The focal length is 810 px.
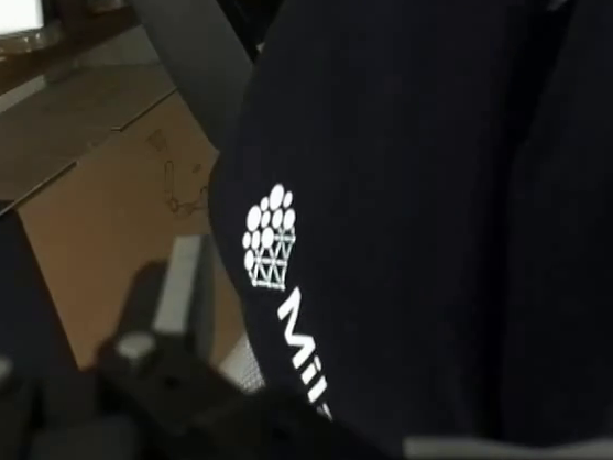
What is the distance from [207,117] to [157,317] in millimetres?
666

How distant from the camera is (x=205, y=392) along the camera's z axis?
107 mm

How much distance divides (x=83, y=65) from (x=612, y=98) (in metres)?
1.50

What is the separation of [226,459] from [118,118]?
1.23 meters

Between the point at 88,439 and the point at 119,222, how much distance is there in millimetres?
1164

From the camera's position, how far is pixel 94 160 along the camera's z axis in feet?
3.86

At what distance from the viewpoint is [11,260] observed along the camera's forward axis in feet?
3.44

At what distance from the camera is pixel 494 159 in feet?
0.70

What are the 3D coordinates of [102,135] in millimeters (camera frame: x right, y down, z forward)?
(-310, -144, 1213)

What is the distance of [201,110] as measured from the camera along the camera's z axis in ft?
2.54

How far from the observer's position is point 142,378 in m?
0.11

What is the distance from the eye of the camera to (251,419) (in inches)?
3.72

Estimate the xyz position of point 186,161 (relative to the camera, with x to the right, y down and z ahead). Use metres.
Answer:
(-0.211, -0.121, 1.405)

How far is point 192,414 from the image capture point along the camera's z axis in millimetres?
102

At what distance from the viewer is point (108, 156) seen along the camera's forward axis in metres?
1.21

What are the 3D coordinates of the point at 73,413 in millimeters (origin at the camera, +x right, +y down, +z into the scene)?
(-32, 25, 110)
